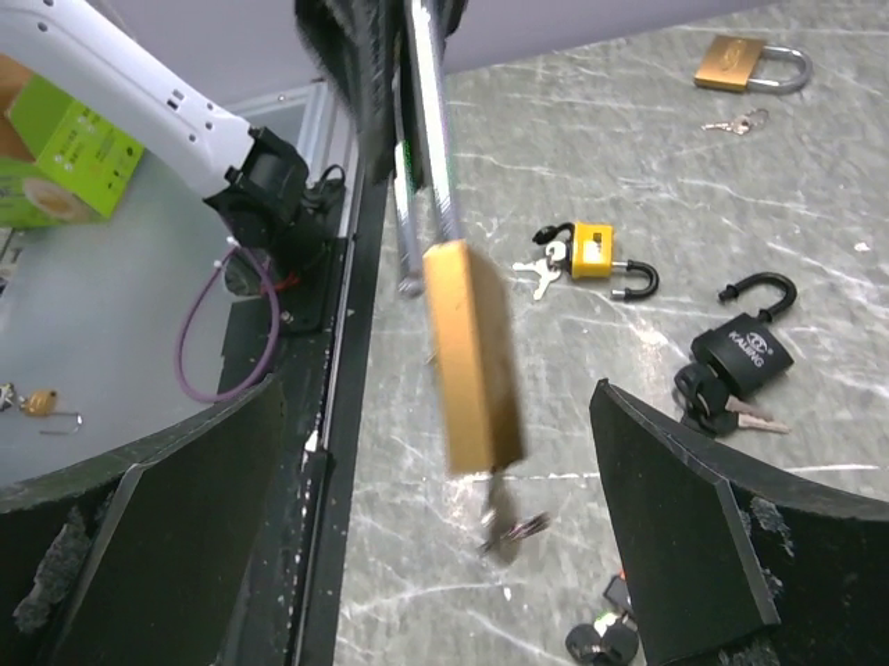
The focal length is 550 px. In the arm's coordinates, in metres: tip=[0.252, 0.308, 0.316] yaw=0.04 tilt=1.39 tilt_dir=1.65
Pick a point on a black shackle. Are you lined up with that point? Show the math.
Black shackle: pixel (779, 280)
Spot straight below the gripper: (552, 548)
Offset right in the picture ≈ 0.203 m
Offset up in the picture ≈ 0.197 m
Picture right, in the arm's axes = (cos(yaw), sin(yaw)) = (cos(0.04), sin(0.04)) = (0.999, 0.040)
Picture up, in the arm's axes = (-sin(yaw), cos(yaw)) = (-0.040, 0.999)
Move = offset right × picture right + offset up × picture up = 0.203 × (0.999, 0.040) + 0.197 × (-0.040, 0.999) = (0.195, 0.205) m
New position = tip + move = (0.252, 0.308) + (0.195, 0.205) = (0.447, 0.513) m
Distance to move = √(0.195² + 0.205²) = 0.283 m
Lined up (within 0.02 m)? 0.283 ≥ 0.02, so no
